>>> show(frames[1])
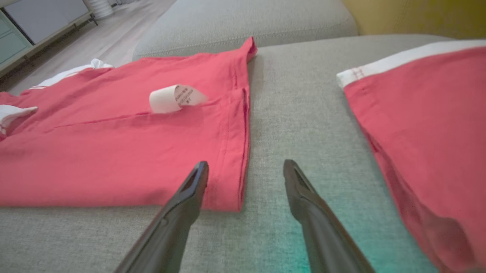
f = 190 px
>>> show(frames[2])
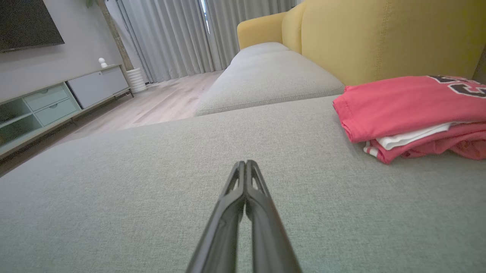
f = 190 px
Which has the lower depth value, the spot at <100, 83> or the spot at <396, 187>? The spot at <396, 187>
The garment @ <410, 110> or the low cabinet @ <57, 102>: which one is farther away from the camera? The low cabinet
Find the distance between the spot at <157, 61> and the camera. About 3.531 m
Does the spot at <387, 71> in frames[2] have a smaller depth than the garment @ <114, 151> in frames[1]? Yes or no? No
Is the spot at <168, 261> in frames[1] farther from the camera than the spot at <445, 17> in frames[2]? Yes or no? No
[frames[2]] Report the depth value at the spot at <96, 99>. About 2.189 m
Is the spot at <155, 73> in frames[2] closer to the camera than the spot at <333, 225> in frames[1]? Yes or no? No
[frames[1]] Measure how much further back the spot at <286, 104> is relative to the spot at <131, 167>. About 0.026 m
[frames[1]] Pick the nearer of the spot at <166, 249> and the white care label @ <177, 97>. The spot at <166, 249>
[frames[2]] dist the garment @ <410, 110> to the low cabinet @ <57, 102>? About 2.584 m
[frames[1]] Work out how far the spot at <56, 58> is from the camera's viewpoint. About 1.706 m
